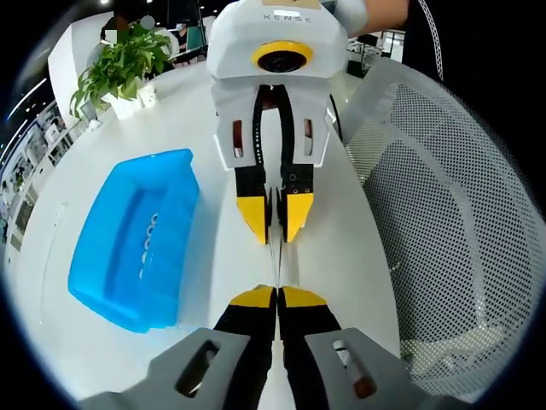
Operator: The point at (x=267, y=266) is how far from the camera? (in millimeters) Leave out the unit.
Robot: 146
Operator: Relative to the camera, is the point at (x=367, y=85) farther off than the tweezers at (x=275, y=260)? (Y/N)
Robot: Y
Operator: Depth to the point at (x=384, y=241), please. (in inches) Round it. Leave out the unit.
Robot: 7
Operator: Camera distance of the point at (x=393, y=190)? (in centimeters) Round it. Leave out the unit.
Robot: 19
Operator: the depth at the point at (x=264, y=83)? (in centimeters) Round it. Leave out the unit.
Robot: 10
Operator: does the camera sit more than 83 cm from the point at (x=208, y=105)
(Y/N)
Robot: N
